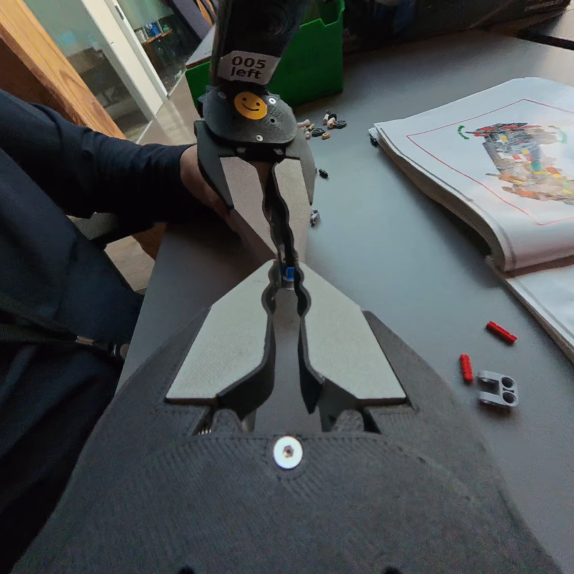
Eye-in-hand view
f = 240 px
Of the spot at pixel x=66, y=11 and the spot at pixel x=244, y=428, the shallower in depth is the spot at pixel x=244, y=428.
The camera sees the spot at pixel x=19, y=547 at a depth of 204 mm.
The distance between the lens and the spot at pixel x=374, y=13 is 483 mm.
